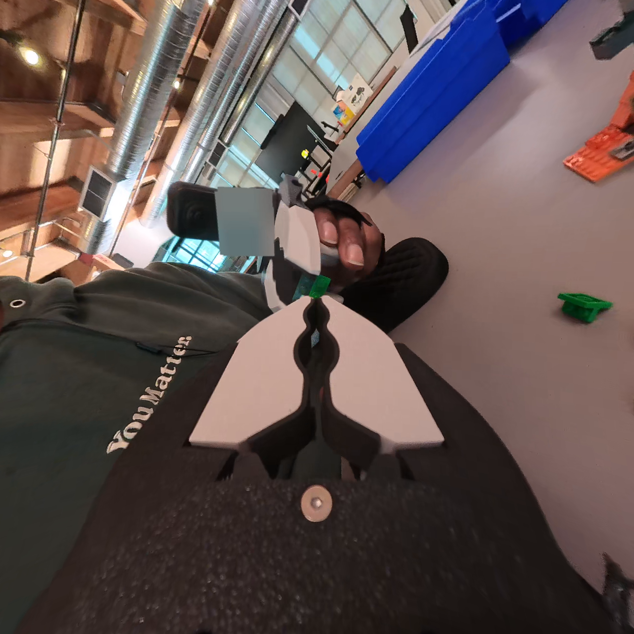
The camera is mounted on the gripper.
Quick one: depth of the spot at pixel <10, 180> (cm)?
295.0 cm, roughly.
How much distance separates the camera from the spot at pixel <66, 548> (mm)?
I'd say 152 mm.
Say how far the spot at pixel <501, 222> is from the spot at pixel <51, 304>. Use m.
Around 0.437 m.
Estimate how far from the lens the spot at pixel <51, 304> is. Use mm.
It's roughly 259 mm from the lens.
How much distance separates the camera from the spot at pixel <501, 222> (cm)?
24.7 cm from the camera.
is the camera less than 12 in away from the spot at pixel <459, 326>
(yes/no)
yes
